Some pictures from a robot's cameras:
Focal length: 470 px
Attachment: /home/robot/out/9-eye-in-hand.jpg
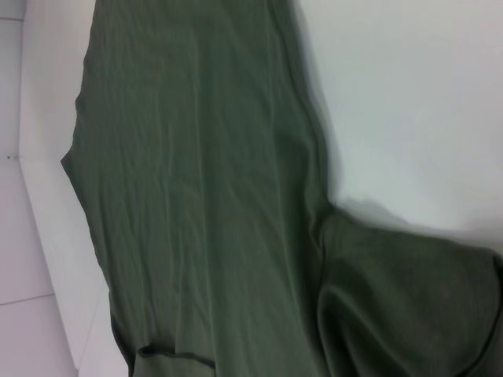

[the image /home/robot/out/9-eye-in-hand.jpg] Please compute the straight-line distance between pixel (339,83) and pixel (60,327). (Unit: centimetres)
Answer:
approx 96cm
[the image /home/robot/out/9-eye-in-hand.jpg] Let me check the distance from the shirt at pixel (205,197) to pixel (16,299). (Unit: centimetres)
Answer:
About 83cm apart.
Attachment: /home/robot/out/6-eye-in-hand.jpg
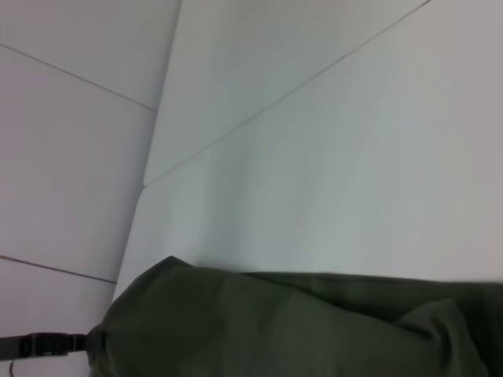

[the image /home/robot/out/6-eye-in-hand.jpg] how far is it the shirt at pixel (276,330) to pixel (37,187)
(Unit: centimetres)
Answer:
That's roughly 68cm.
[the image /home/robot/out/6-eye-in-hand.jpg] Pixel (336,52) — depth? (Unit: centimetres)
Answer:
It's about 53cm away.
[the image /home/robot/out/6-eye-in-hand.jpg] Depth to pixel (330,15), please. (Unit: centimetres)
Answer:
Depth: 56cm.
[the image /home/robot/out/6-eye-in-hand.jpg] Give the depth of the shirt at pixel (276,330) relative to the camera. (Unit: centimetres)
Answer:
It's roughly 44cm from the lens.
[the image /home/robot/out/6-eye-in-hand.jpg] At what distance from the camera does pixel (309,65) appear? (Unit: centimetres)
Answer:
57cm from the camera.
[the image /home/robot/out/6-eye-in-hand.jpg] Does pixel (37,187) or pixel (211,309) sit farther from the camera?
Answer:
Pixel (37,187) is farther.
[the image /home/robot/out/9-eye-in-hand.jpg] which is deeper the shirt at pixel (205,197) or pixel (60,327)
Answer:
The farther one is pixel (60,327).
